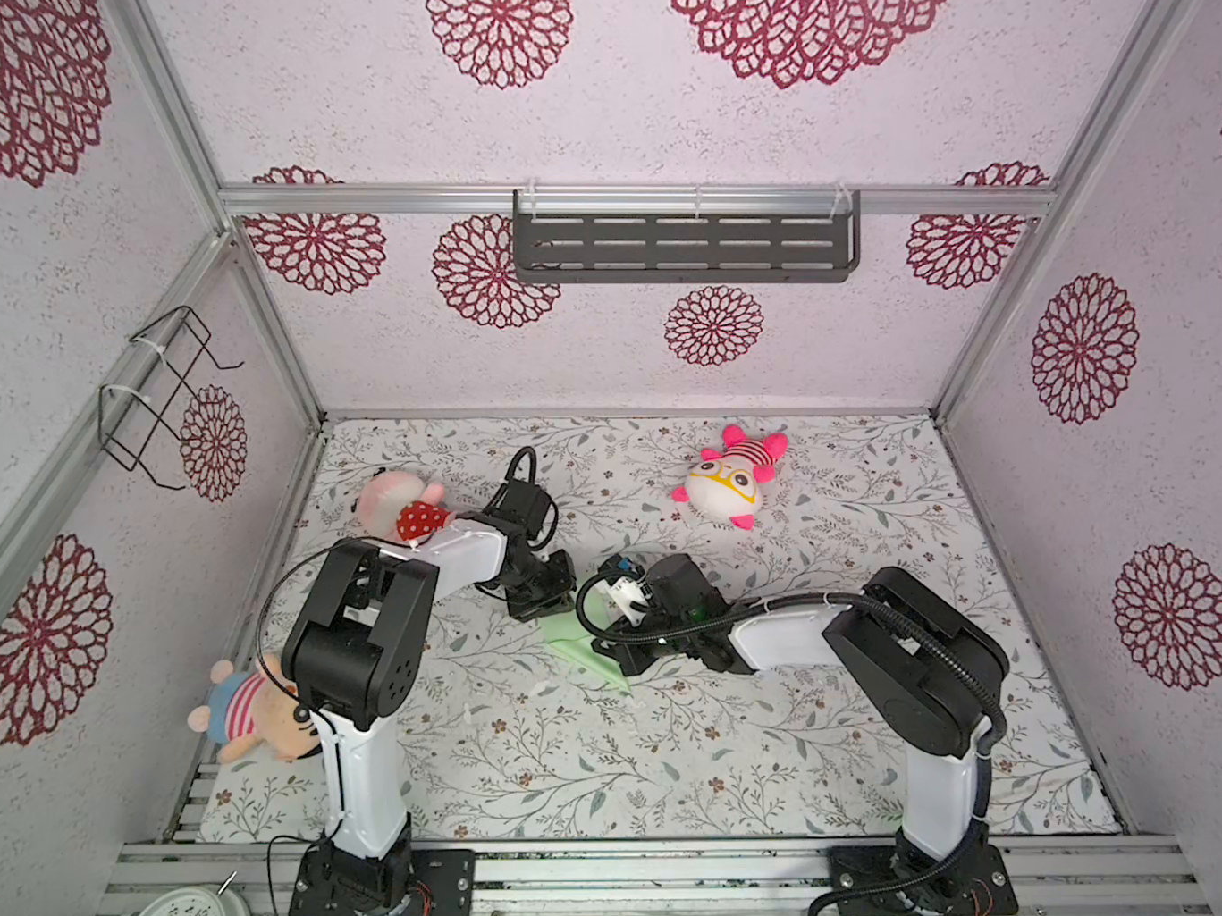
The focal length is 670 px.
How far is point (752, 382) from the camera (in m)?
1.242
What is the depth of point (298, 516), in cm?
111.8
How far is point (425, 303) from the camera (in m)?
1.099
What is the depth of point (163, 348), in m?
0.795
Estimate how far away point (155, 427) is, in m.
0.773
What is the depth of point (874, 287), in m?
1.090
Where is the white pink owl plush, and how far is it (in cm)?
(726, 486), 102.8 cm
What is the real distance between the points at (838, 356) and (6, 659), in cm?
120.6
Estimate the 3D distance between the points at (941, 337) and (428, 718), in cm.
104.4
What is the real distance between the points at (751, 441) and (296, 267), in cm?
78.4
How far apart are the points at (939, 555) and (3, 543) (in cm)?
116.7
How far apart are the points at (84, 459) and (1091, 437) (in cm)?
123.8
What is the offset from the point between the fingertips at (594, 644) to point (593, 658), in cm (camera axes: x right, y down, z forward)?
-0.2, 1.5, -1.6
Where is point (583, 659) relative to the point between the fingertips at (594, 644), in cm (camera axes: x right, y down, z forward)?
-1.6, 1.7, -1.8
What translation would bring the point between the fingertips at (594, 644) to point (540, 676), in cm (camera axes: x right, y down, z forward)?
-7.5, 3.8, -1.9
